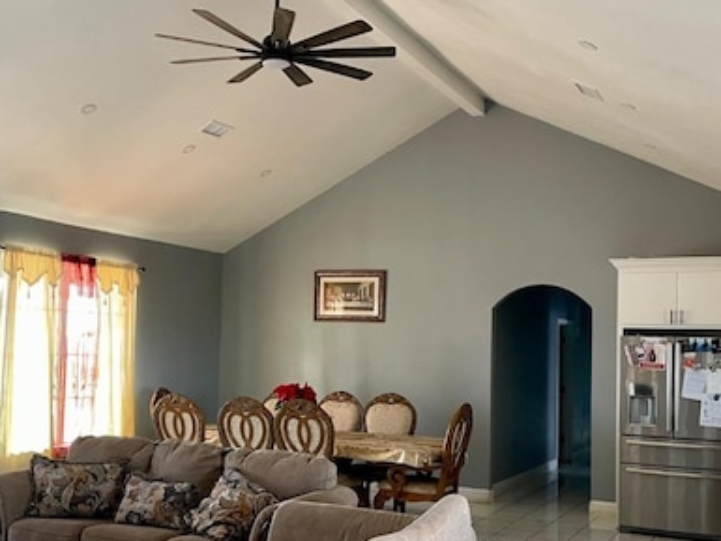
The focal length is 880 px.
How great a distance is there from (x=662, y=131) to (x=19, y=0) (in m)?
4.34

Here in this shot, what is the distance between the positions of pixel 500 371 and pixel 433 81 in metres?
3.23

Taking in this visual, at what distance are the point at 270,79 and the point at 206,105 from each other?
0.56 m

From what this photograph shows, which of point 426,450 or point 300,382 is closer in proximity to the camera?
point 426,450

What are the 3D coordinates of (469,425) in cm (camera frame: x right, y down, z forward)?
(84, 121, 682)

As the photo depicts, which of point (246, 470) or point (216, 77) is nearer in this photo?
point (246, 470)

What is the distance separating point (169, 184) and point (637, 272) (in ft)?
13.8

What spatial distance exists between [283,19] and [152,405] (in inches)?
165

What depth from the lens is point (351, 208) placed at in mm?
9587

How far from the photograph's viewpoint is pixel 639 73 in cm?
503

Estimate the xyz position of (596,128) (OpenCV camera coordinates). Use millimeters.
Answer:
(1986, -1192, 7645)

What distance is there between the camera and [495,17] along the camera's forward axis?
17.4 feet

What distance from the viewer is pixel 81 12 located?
212 inches

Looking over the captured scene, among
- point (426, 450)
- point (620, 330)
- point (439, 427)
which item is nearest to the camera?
point (426, 450)

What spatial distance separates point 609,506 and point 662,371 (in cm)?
153

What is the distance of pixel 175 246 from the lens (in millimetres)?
9512

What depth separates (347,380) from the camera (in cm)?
945

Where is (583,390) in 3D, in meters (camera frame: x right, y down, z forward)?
(3.25, 1.76, 12.95)

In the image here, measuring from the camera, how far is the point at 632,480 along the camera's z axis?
741 centimetres

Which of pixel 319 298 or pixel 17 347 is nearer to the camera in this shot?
pixel 17 347

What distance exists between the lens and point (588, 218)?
8.50 meters

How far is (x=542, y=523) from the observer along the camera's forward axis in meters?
7.77

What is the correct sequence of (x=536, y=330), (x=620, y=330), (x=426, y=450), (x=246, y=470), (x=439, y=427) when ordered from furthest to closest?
1. (x=536, y=330)
2. (x=439, y=427)
3. (x=620, y=330)
4. (x=426, y=450)
5. (x=246, y=470)
